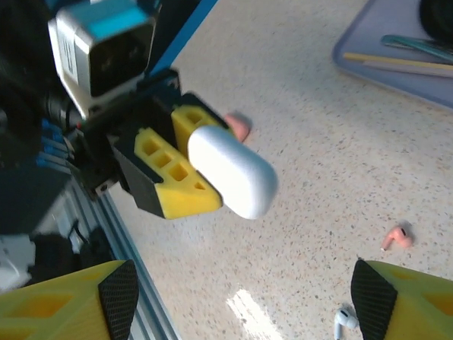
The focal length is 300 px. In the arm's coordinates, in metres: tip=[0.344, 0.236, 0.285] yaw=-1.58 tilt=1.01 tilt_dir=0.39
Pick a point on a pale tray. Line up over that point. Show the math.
Pale tray: pixel (383, 25)
Going straight down, the gripper lands at: (386, 293)
Error right in the image ≈ 0.065 m
Error up in the image ≈ 0.335 m
Image right, in the arm's axes = (cos(yaw), sin(yaw)) = (cos(-1.58), sin(-1.58)) = (-0.009, -1.000)
Image up, in the arm's axes = (-sin(yaw), cos(yaw)) = (1.000, -0.009)
Move = error right * image right + error up * image up = 0.065 * (-0.009, -1.000) + 0.335 * (1.000, -0.009) = (0.334, -0.068) m
Target = tip + move = (0.344, 0.236) + (0.334, -0.068) = (0.678, 0.168) m
Length of the move = sqrt(0.334^2 + (-0.068)^2) = 0.341 m
Lined up to begin with (within 0.02 m)? 0.341 >= 0.02, so no
